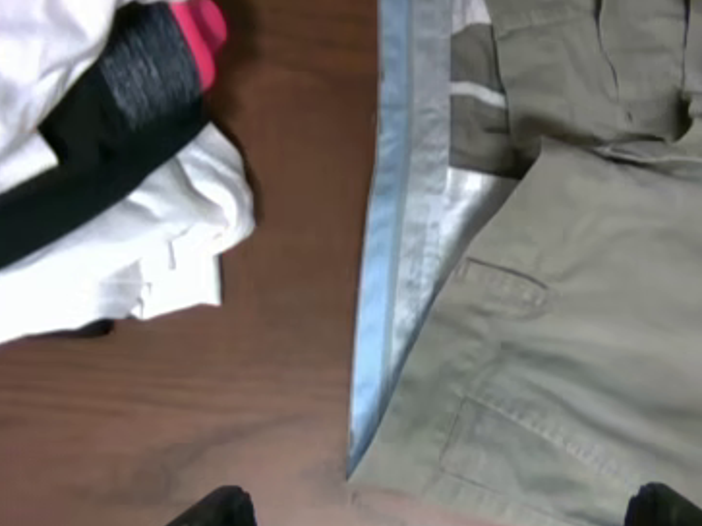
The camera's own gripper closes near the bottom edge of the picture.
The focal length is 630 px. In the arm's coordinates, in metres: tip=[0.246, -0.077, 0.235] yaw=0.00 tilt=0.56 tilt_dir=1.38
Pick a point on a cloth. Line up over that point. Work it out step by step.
Cloth: pixel (132, 267)
Spot straight below the gripper: (388, 400)
Offset right in the picture ≈ -0.122 m
Offset up in the picture ≈ 0.065 m
Picture right, in the arm's axes = (cos(yaw), sin(yaw)) = (cos(0.00), sin(0.00)) = (1.000, 0.000)
Picture up, in the arm's axes = (-sin(yaw), cos(yaw)) = (0.000, 1.000)
Move = offset right × picture right + offset up × picture up = -0.122 × (1.000, 0.000) + 0.065 × (0.000, 1.000) = (-0.122, 0.065) m
Target = tip + move = (0.246, -0.077) + (-0.122, 0.065) = (0.124, -0.012) m
Distance to move = √((-0.122)² + 0.065²) = 0.138 m
Lined up before the move (within 0.02 m)? 0.138 ≥ 0.02, so no
